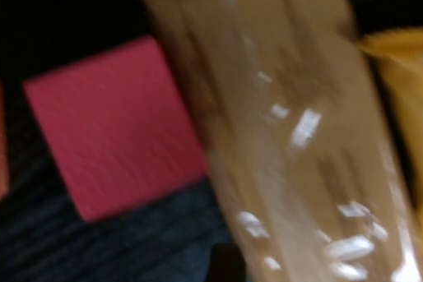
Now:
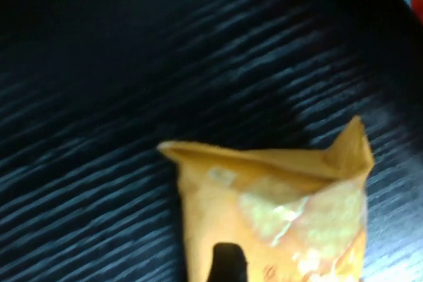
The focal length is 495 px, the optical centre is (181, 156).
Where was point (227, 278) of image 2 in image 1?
on the gripper
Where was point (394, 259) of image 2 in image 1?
out of view
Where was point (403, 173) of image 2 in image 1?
out of view
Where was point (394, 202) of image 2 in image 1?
out of view
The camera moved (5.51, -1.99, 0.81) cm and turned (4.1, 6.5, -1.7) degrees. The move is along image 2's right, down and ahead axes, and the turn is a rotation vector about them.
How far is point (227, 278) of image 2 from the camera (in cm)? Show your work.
Same point in image 1: it moves with the camera, so can't triangulate
Depth by eye ≈ 9.1 cm
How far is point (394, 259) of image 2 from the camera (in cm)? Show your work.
Same point in image 1: out of view, so can't triangulate
Depth by eye ≈ 19.3 cm
